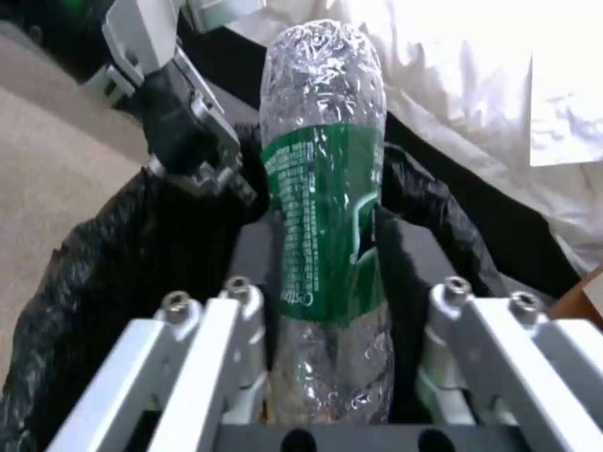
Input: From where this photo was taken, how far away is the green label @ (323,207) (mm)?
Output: About 119 mm.
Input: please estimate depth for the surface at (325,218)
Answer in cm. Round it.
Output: About 12 cm.
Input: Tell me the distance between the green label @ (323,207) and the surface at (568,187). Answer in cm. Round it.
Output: About 64 cm.
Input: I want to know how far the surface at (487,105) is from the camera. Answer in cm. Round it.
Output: About 54 cm.
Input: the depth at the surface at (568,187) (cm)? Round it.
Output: About 55 cm.
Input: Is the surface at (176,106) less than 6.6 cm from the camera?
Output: No.
